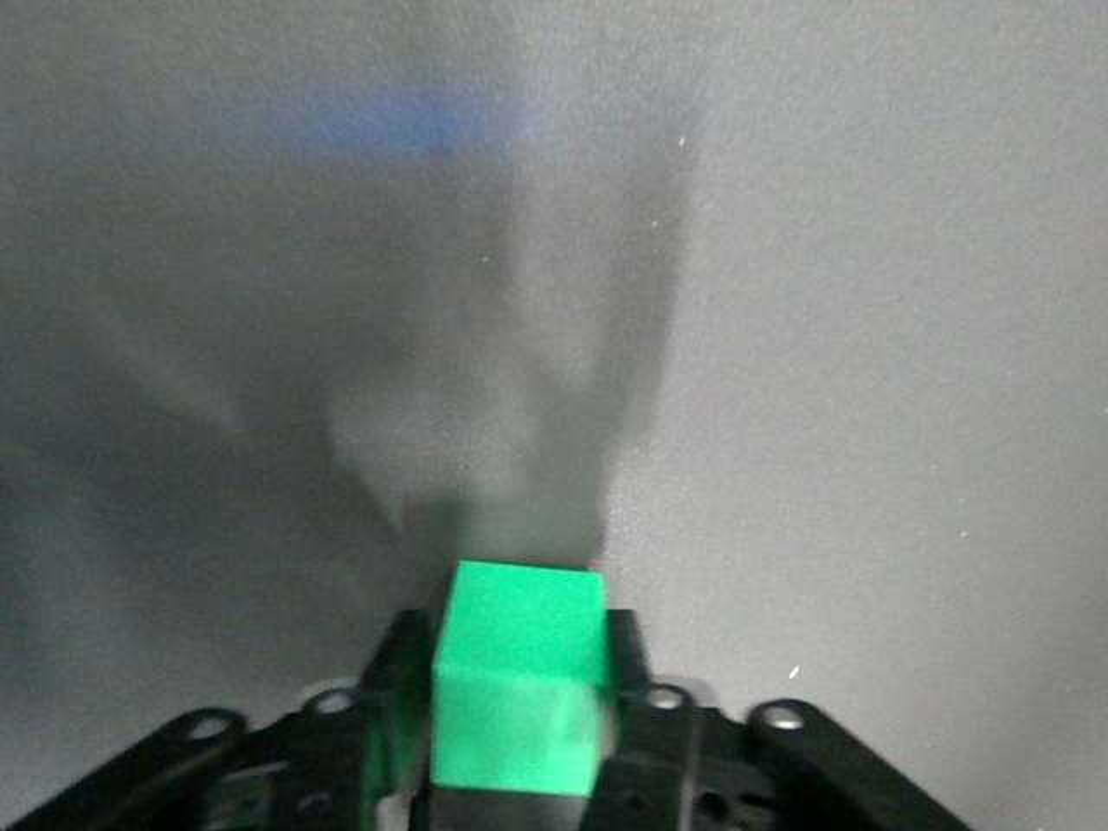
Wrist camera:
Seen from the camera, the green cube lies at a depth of 13.3 cm.
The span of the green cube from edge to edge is 3.3 cm.
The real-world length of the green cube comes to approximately 4.7 cm.
